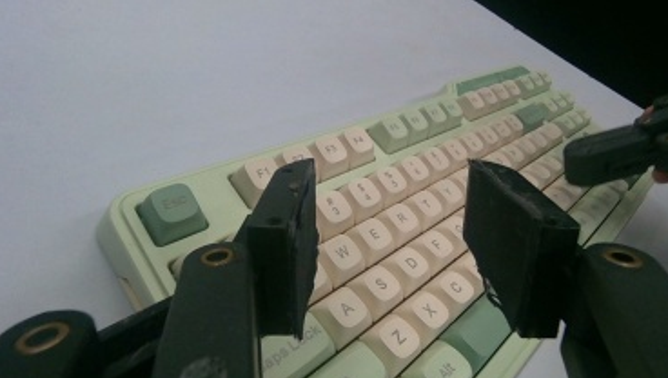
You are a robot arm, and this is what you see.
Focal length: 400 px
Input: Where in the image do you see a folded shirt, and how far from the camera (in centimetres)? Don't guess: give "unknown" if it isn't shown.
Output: unknown
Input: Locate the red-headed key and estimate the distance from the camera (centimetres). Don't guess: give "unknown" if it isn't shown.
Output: unknown
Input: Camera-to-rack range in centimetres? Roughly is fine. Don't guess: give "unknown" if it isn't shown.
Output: unknown
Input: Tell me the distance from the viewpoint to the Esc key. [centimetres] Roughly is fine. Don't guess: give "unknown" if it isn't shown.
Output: 14
